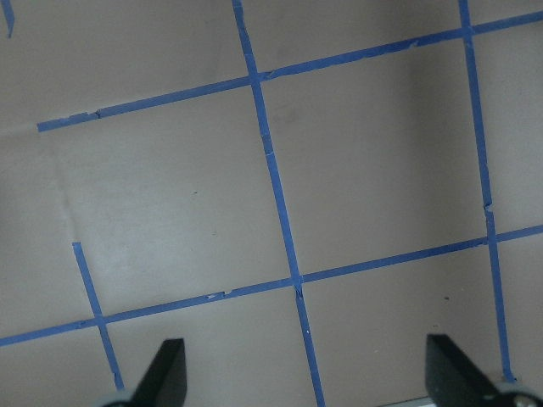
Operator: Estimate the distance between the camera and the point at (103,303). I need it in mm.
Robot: 481 millimeters
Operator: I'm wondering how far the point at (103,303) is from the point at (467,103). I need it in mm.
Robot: 488 millimeters
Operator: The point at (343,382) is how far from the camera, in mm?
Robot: 503 millimeters
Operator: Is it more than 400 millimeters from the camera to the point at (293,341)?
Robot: Yes
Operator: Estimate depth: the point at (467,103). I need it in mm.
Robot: 443 millimeters
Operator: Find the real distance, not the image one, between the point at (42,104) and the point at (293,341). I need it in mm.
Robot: 404 millimeters
